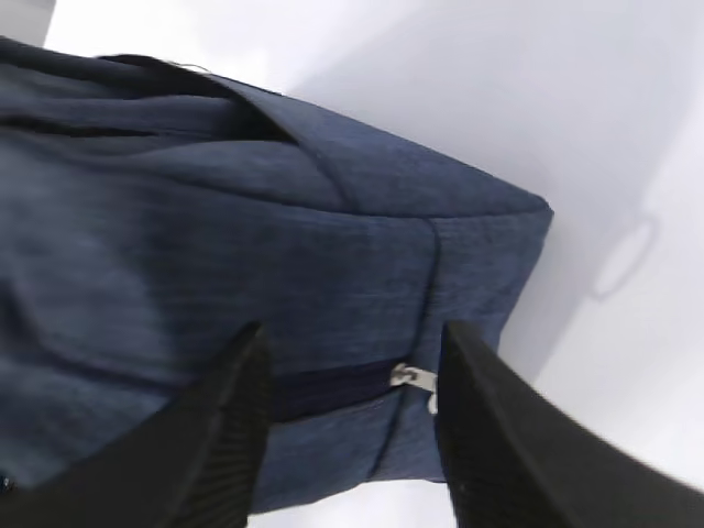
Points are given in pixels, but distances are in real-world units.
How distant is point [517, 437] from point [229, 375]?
0.047 m
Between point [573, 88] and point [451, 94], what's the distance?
0.058 m
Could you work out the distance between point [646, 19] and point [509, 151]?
0.070 m
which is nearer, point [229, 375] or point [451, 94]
point [229, 375]
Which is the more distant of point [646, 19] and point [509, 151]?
point [509, 151]
